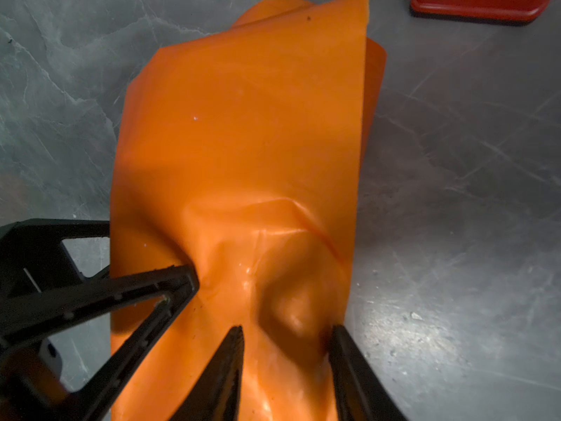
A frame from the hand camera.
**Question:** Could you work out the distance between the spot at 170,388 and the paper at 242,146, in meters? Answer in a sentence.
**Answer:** A string stretched from the spot at 170,388 to the paper at 242,146 would measure 0.126 m.

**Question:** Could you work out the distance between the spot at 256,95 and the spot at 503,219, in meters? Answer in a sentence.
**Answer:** A string stretched from the spot at 256,95 to the spot at 503,219 would measure 0.144 m.

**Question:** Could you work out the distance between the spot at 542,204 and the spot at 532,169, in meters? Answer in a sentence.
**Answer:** A string stretched from the spot at 542,204 to the spot at 532,169 would measure 0.018 m.

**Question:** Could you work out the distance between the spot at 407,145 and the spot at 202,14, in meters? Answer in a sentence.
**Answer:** A string stretched from the spot at 407,145 to the spot at 202,14 would measure 0.194 m.

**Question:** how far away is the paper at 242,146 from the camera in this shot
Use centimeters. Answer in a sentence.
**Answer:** The paper at 242,146 appears at a camera distance of 9.6 cm.

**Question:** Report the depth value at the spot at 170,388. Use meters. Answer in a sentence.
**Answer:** From the viewpoint of this photo, the spot at 170,388 is 0.129 m away.

